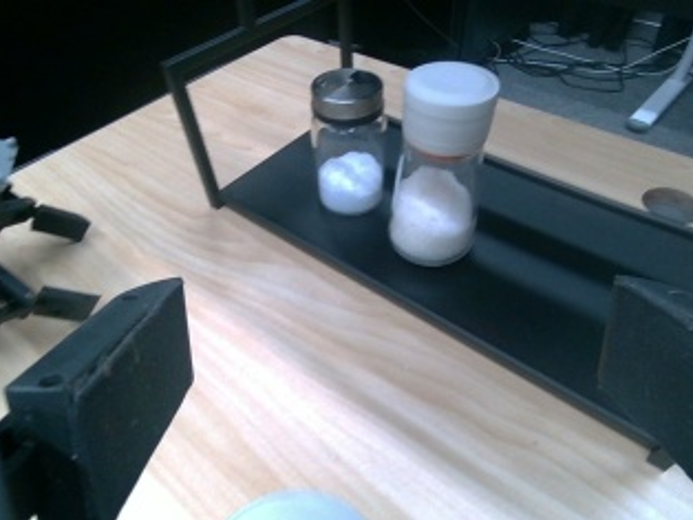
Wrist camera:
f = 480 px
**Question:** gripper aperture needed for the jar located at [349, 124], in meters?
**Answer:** I'd put it at 0.053 meters.

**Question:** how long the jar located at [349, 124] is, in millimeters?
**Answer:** It measures roughly 110 millimeters.

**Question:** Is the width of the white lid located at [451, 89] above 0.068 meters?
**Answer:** no

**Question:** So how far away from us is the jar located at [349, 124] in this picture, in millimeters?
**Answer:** Looks like 335 millimeters.

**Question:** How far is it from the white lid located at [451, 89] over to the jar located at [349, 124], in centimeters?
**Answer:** Just about 8.9 centimeters.

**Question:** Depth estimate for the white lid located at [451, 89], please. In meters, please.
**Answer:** I'd say 0.265 meters.

